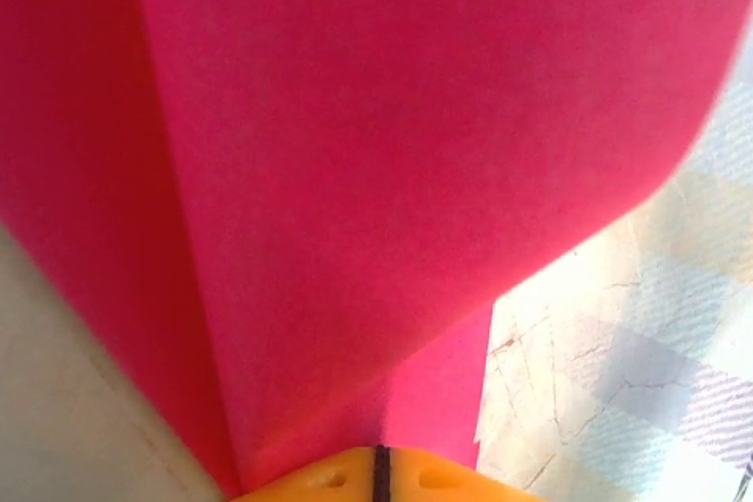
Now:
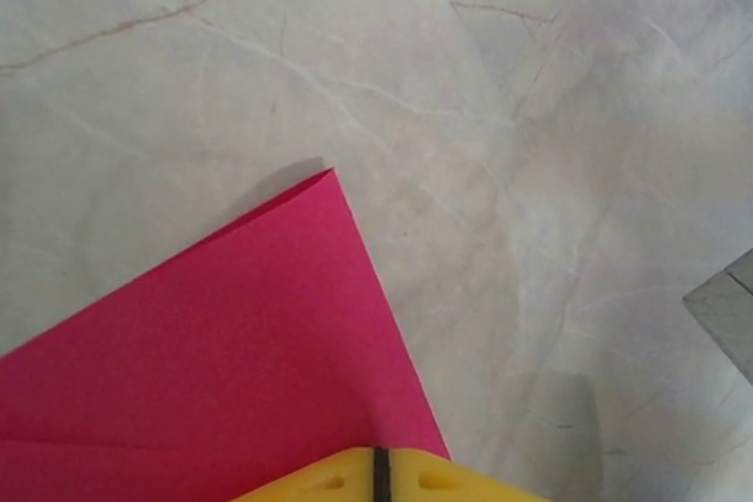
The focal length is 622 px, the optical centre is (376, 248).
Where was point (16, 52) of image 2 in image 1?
out of view
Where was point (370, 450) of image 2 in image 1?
on the gripper
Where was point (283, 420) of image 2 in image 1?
out of view
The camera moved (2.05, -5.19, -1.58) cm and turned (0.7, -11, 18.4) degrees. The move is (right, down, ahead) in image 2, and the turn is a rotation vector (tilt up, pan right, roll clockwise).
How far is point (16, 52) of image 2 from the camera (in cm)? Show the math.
Match in image 1: out of view, so can't triangulate
Depth by eye: about 6.1 cm
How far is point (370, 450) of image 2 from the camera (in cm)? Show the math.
Match in image 1: it moves with the camera, so can't triangulate
Depth by eye: about 8.7 cm
